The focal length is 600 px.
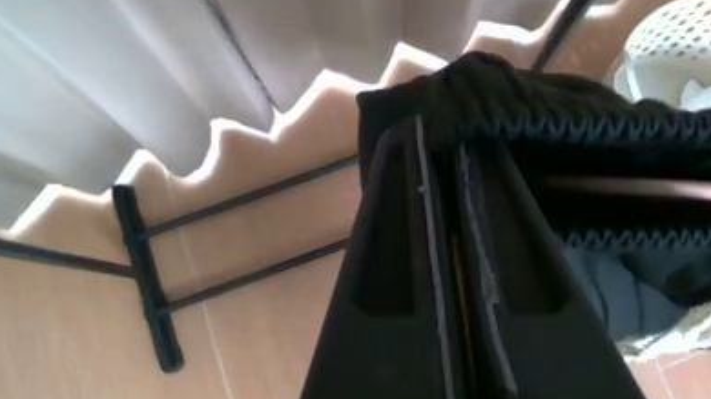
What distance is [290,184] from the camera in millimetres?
1304

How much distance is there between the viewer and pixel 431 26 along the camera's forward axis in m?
1.162

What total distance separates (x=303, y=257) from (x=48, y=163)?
51.6cm

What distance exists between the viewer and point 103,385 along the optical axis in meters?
1.254

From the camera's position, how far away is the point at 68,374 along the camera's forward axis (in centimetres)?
126.3

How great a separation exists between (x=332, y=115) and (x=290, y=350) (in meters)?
0.515

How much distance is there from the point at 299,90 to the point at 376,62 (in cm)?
18.0

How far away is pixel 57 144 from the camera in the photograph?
1.074 metres

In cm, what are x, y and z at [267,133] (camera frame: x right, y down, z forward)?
(-19.4, -14.7, 133.0)

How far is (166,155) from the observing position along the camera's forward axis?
124.4cm

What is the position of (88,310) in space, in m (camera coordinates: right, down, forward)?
(-0.556, 0.231, 1.290)

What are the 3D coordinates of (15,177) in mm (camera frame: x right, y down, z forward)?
(-666, -45, 1202)

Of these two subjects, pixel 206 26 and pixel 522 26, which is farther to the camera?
pixel 522 26

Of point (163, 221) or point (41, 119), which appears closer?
point (41, 119)

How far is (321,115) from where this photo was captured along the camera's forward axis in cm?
134.3

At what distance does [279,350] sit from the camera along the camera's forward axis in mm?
1248

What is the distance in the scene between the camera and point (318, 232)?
1287 mm

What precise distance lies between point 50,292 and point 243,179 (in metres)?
0.467

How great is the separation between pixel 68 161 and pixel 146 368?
0.447 m

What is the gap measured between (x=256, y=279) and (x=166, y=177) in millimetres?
305

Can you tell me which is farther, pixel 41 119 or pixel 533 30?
pixel 533 30
